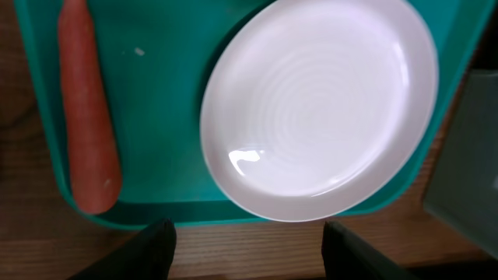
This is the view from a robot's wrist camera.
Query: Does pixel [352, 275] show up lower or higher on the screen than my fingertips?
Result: lower
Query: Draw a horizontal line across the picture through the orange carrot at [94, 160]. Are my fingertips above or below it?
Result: below
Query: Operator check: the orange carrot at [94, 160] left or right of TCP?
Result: left
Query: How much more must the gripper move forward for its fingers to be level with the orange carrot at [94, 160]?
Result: 6.9 centimeters
